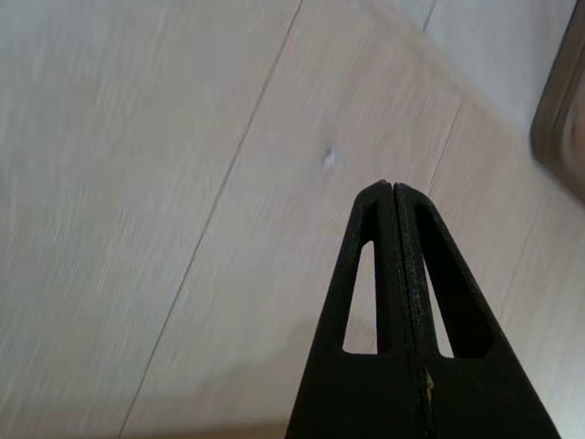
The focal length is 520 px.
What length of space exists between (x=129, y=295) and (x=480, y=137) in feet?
1.19

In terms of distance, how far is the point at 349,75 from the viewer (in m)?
0.41

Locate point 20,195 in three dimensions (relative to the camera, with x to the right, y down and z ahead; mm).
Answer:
(-154, -14, 309)

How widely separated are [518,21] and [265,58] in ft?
0.99

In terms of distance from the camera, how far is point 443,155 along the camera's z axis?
0.48 meters

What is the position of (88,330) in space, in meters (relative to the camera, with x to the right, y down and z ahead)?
(-0.127, 0.070, 0.337)

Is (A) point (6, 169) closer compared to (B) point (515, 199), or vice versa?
(A) point (6, 169)

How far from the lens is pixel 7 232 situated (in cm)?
30.9

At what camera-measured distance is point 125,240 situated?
1.121 ft

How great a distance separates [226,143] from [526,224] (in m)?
0.39

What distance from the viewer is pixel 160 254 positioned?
0.35 metres

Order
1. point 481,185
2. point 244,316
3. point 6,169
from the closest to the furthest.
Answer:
point 6,169, point 244,316, point 481,185

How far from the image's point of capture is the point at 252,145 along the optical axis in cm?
37.9

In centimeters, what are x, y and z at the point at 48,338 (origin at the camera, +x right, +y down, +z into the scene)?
(-14.6, 7.2, 32.6)

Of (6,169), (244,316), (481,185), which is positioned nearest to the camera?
(6,169)

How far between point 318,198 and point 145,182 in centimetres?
13.7

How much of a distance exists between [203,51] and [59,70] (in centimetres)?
8.9

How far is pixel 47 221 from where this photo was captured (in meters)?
0.32

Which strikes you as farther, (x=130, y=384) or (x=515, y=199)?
(x=515, y=199)

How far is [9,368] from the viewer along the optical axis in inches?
12.55

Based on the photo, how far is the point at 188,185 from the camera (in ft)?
1.17

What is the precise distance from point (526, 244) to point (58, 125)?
19.56 inches

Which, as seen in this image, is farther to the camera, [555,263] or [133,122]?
[555,263]
